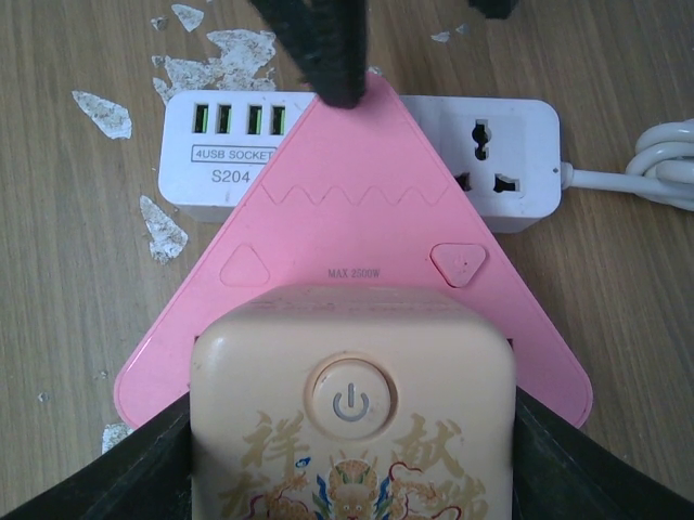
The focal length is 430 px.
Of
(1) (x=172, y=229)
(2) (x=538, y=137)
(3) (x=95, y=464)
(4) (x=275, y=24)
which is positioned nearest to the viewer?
(3) (x=95, y=464)

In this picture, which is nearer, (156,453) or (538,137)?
(156,453)

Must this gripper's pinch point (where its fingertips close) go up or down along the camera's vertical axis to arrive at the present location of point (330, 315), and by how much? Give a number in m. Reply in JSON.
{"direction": "up", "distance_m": 0.023}

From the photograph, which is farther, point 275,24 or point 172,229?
point 172,229

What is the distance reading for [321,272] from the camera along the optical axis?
130 millimetres

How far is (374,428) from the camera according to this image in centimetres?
7.1

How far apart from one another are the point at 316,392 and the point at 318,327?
0.036 ft

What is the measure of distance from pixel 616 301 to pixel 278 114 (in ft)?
0.55

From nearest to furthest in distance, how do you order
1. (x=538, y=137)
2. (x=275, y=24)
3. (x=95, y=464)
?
(x=95, y=464), (x=275, y=24), (x=538, y=137)

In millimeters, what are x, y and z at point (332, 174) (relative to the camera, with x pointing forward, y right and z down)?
(129, -5, -26)

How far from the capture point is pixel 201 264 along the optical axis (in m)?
0.13

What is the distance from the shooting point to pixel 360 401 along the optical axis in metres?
0.07

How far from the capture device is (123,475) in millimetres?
61

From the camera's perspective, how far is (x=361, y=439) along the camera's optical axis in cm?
7.1

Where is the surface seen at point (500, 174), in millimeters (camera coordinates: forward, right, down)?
(166, 60, -34)

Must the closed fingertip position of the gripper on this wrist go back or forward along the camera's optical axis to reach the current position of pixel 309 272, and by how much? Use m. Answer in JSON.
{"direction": "forward", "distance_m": 0.034}

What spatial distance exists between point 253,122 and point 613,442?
0.668 ft

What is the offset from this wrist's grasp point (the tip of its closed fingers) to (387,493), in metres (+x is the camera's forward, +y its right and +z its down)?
(-0.024, 0.006, 0.006)

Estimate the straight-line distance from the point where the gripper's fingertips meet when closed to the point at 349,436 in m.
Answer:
0.03

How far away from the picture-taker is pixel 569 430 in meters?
0.07

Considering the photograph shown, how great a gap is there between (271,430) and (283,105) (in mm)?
135

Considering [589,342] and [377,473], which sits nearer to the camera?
[377,473]

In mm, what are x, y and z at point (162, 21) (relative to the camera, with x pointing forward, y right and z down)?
(209, -93, -120)

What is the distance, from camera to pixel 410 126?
12.9 centimetres

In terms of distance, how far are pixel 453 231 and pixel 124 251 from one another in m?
0.15

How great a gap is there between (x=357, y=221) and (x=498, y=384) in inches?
2.74

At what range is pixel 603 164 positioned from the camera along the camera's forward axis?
19.6 centimetres
